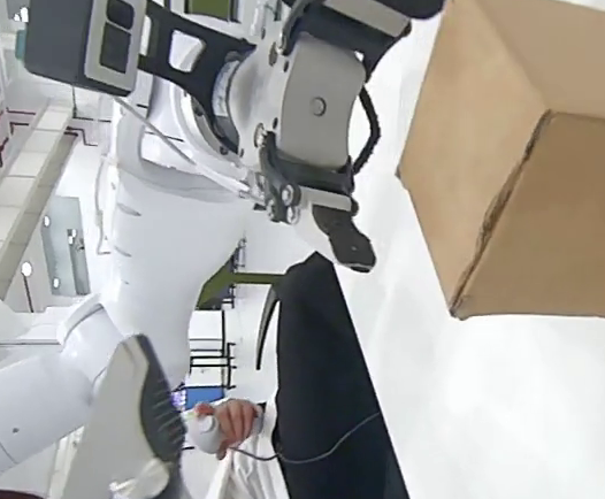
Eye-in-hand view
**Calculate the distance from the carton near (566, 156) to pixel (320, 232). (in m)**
0.121 m

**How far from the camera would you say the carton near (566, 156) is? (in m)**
0.143 m

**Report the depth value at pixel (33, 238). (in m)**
6.579 m

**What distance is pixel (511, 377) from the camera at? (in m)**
0.295 m

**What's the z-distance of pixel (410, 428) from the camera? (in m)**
0.462 m

